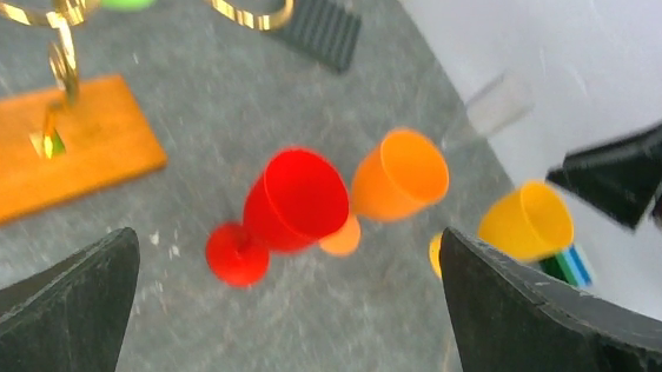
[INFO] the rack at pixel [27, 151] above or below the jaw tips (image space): above
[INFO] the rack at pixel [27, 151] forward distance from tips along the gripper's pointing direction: 25cm
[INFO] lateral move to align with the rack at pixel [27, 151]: left 26cm
